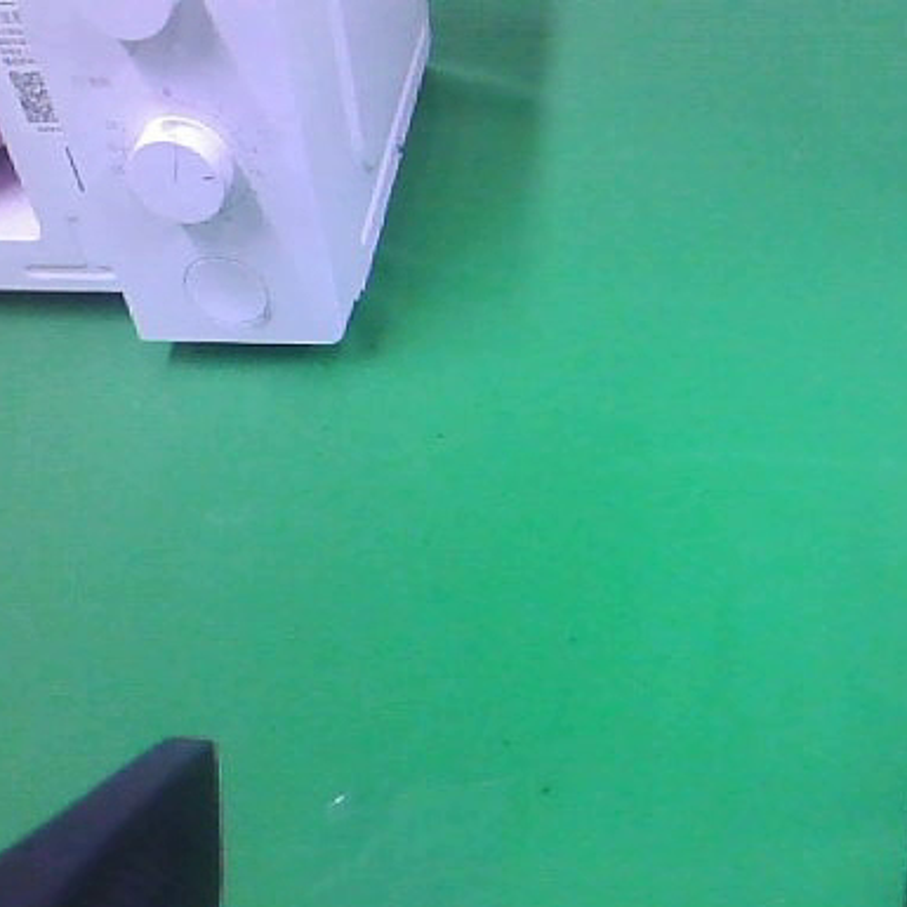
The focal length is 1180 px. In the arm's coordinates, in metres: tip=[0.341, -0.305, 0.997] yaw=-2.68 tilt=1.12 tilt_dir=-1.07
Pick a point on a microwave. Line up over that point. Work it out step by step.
Microwave: at (295, 144)
Spot straight below the gripper: below the image
Offset right in the image ≈ -0.109 m
Offset up in the image ≈ 0.352 m
Image right, in the arm's axes = (cos(yaw), sin(yaw)) = (cos(-2.68), sin(-2.68)) = (-0.895, -0.445)
Image up, in the arm's axes = (-sin(yaw), cos(yaw)) = (0.445, -0.895)
Move = offset right × image right + offset up × image up = -0.109 × (-0.895, -0.445) + 0.352 × (0.445, -0.895) = (0.254, -0.267) m
New position = tip + move = (0.341, -0.305) + (0.254, -0.267) = (0.595, -0.572) m
Distance to move = √(0.254² + (-0.267)²) = 0.369 m
Lined up before moving (within 0.02 m)? 0.369 ≥ 0.02, so no
